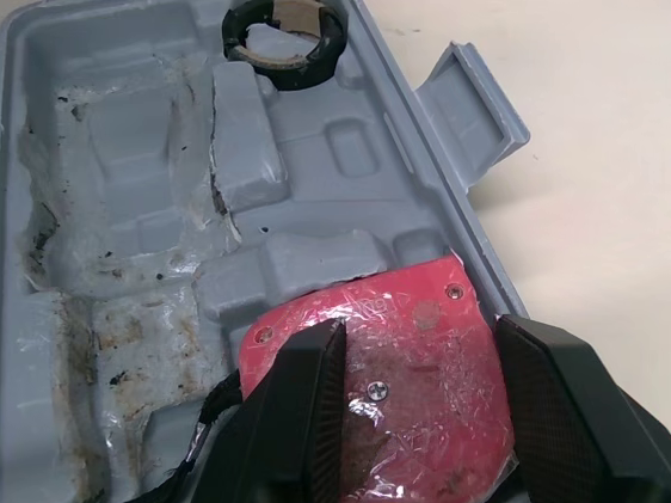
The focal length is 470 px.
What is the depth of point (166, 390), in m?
0.113
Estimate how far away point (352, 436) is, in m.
0.093
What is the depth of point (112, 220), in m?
0.141
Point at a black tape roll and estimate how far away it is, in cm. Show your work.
Pixel: (299, 17)
Endpoints: (223, 45), (344, 45)
Apparent size = 344 - 223 = 121 px
Actual size ~ 4.1 cm
Depth = focal length * actual size / apparent size = 470 * 4.1 / 121 = 15.9 cm
